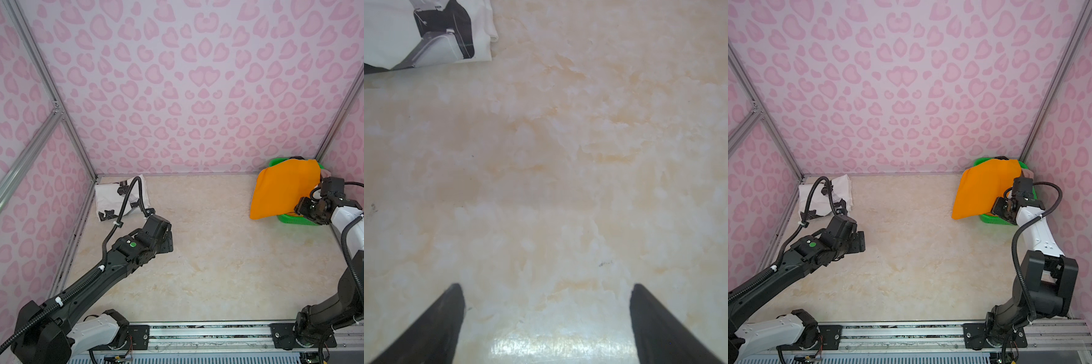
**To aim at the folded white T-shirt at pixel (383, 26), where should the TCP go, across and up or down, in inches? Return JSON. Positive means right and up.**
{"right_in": -7.0, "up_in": 4.9}

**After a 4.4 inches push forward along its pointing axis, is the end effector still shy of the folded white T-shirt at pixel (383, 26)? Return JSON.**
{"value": true}

